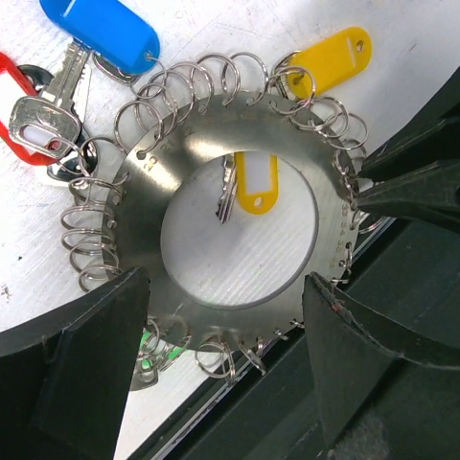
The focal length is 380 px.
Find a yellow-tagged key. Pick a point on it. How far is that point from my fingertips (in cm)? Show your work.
Where the fingertips would meet: at (223, 277), depth ≈ 14.9 cm
Yellow-tagged key: at (256, 168), depth ≈ 18.8 cm
Ahead = object depth - fingertip depth = 18.8 - 14.9 = 3.9 cm
Right of the fingertips ≈ 1.5 cm
Down from the fingertips ≈ -5.0 cm
Distance = sqrt(ahead^2 + right^2 + down^2) = sqrt(3.9^2 + 1.5^2 + (-5.0)^2) = 6.5 cm
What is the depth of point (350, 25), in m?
0.19
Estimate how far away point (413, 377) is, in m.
0.05
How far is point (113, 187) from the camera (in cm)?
16.8
